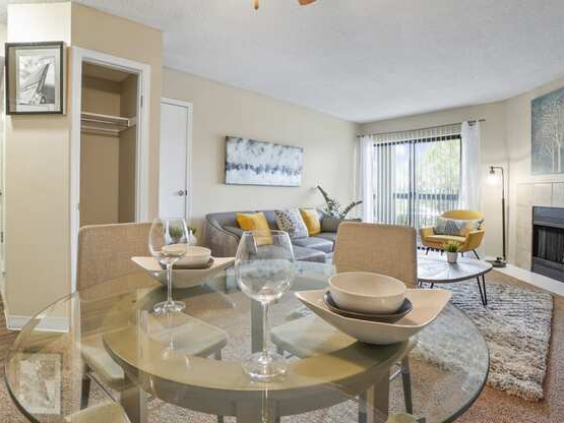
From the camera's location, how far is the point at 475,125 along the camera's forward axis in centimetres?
556

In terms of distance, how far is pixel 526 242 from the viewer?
486 centimetres

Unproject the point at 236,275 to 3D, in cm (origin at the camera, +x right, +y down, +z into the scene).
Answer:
(-9, 13, 66)

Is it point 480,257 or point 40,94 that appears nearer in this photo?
point 40,94

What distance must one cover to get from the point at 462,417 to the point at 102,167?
3406 mm

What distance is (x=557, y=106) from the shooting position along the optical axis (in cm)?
435

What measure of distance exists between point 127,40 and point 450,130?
5.16 m

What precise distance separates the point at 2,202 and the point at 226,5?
2.56m

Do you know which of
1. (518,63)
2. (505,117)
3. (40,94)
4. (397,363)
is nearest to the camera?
(397,363)

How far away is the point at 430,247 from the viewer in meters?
4.83

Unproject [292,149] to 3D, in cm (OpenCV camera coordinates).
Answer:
(15, -98, 535)

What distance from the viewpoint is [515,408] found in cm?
174

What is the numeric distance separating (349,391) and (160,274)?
78cm

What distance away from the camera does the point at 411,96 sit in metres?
5.00

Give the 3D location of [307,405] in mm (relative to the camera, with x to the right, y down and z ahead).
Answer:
(46, 361, 630)

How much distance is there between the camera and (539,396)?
5.93 ft

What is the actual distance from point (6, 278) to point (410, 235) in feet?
9.58

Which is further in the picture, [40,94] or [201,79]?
[201,79]

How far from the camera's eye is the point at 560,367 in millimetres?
2158

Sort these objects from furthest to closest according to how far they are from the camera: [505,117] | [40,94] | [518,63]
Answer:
1. [505,117]
2. [518,63]
3. [40,94]

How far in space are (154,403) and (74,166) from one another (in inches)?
94.0

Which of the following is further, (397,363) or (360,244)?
(360,244)

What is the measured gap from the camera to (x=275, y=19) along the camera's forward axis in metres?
2.76
